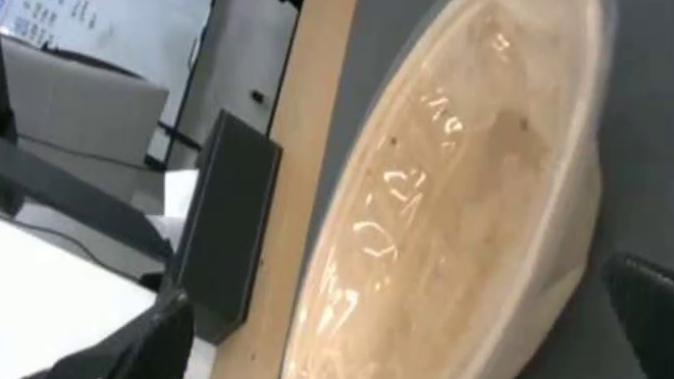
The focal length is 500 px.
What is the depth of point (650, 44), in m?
0.21
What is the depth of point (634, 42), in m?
0.22
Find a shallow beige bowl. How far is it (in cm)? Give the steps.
Location: (448, 261)
Endpoints: (335, 195), (572, 290)
Span in pixels = √((572 − 335)² + (290 − 195)²) = 255 px
Physical span ≈ 12.4 cm
Distance from the camera = focal length × physical span ÷ span in pixels = 500 × 12.4 ÷ 255 = 24.3 cm
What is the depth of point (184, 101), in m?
2.57
